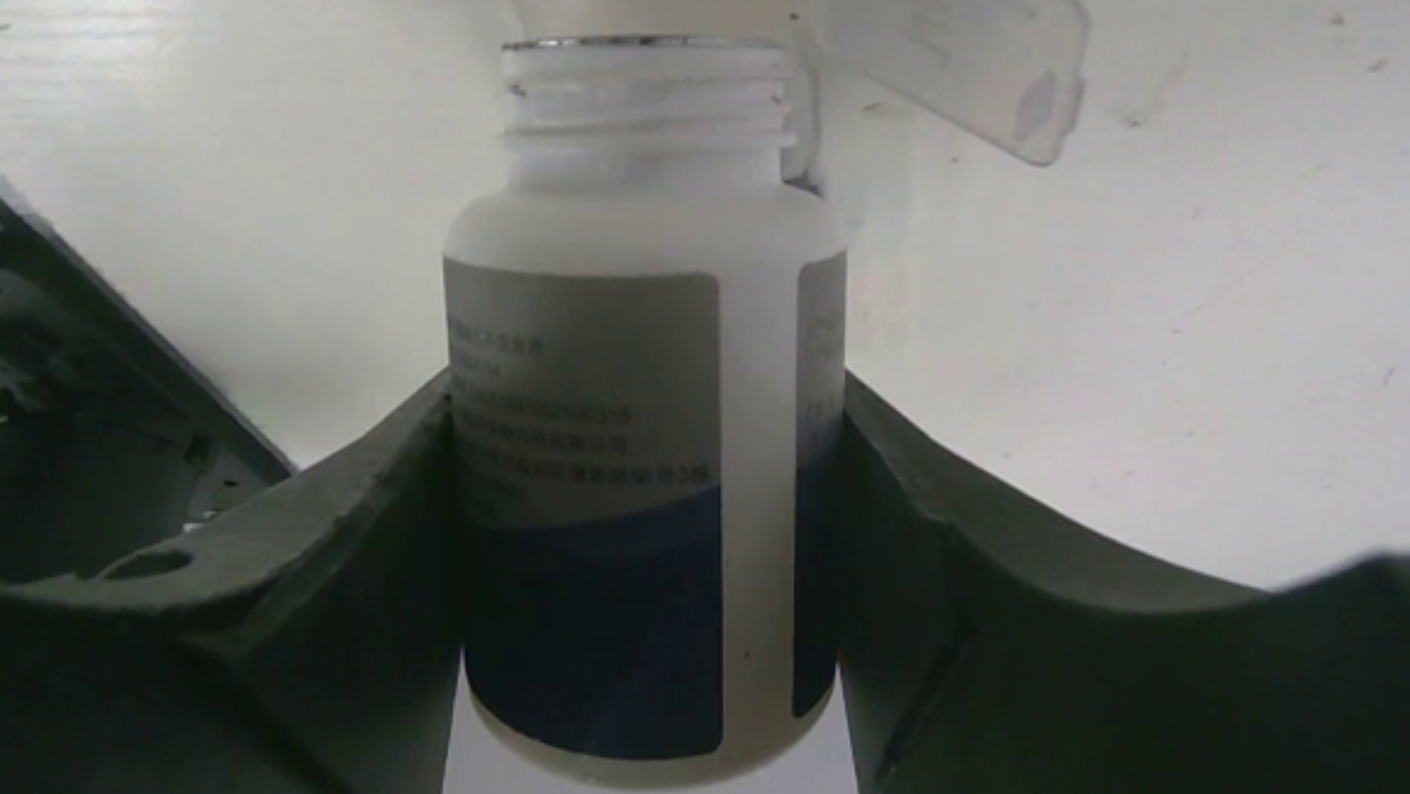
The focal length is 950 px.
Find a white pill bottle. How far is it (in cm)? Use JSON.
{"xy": [648, 293], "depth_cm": 9.7}
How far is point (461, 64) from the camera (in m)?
0.171
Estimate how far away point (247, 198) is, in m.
0.209
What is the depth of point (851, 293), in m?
0.236
